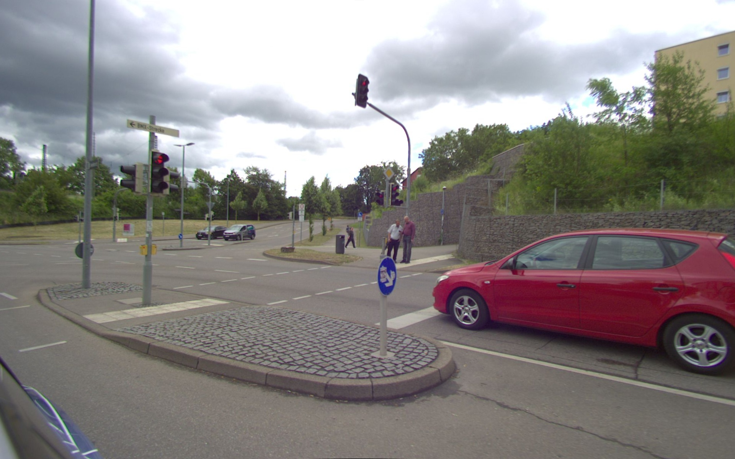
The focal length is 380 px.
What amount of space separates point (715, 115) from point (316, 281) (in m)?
14.4

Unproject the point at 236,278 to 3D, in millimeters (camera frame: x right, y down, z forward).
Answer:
(-3765, 1467, 11453)

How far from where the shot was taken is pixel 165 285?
406 inches

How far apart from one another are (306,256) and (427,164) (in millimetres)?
60727

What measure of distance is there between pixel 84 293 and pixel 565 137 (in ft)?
53.1

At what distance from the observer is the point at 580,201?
1430 cm

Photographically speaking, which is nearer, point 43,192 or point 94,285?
point 94,285

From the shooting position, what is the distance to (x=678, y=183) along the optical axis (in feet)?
40.1

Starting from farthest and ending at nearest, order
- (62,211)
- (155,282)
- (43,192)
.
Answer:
(62,211)
(43,192)
(155,282)

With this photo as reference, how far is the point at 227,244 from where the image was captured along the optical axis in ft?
118

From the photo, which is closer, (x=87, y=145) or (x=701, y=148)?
(x=87, y=145)

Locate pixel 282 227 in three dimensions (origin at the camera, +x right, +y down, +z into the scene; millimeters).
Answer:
(-16219, -255, 77881)

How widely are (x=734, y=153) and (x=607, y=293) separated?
43.2ft

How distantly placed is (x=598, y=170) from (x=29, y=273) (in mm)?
20520

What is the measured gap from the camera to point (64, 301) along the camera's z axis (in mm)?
7606

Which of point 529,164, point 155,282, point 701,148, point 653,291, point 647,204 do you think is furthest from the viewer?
point 529,164

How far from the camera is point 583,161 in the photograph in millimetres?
14245

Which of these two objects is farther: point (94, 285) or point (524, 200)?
point (524, 200)

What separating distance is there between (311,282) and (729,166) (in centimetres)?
1416

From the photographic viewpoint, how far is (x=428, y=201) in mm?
27534

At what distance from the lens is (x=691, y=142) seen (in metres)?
12.3

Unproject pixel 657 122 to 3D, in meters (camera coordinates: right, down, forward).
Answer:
(10.24, -3.57, 13.24)

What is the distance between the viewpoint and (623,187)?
14450 mm
